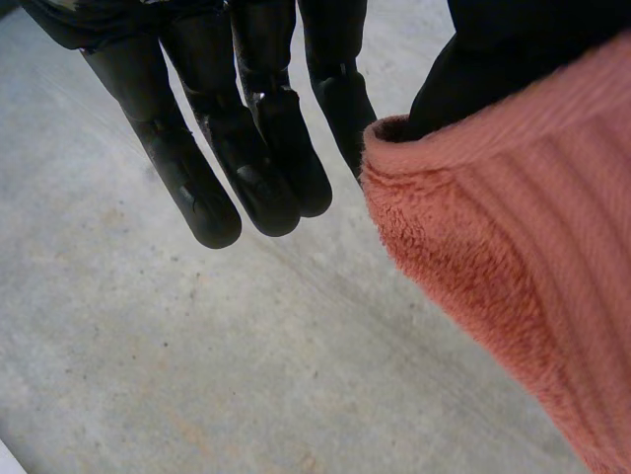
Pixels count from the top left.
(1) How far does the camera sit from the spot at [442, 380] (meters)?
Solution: About 0.683 m.
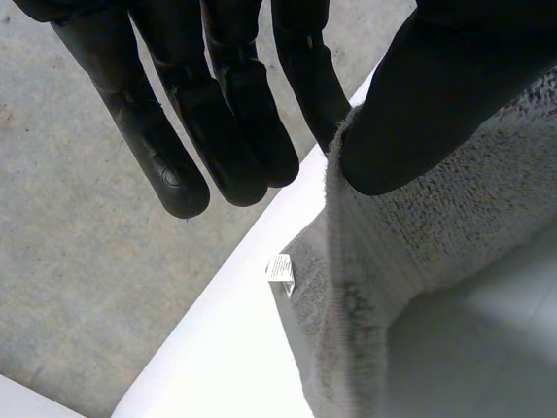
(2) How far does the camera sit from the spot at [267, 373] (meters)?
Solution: About 0.333 m.
